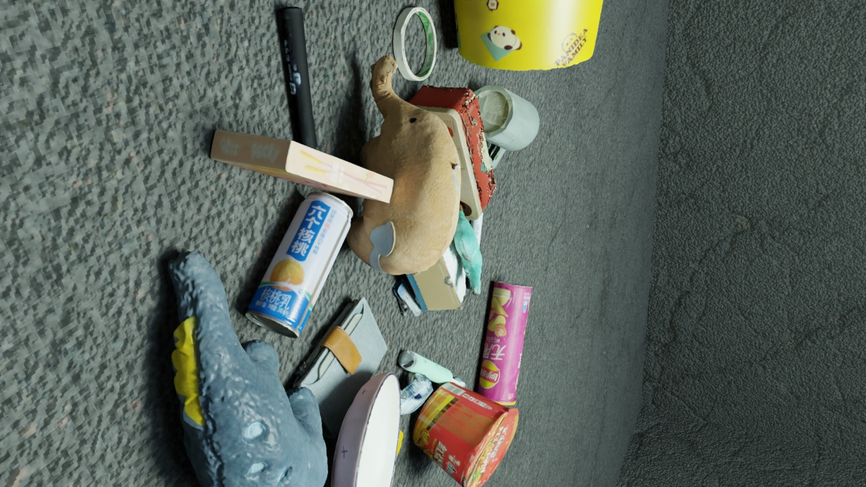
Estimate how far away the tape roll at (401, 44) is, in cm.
75.3
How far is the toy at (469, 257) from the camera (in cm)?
80.4
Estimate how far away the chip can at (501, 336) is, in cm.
110.2
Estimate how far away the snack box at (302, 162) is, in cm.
55.7
